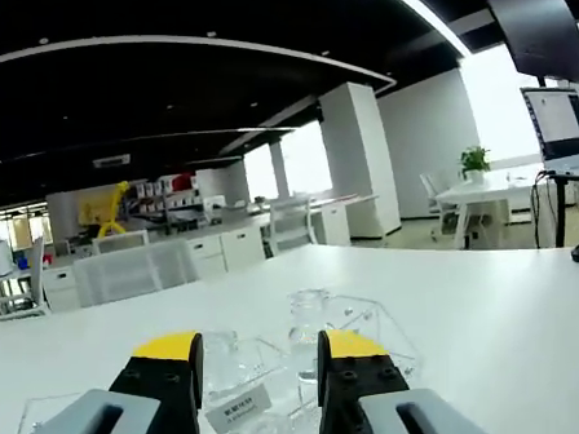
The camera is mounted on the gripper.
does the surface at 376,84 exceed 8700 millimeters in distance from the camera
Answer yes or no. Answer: No.
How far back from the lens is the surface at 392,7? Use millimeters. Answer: 2273 millimeters.
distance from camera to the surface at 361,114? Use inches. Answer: 158.8 inches.
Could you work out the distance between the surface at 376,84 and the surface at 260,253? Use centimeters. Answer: 380.0 centimeters.
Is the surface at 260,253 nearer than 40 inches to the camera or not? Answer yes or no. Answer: No.
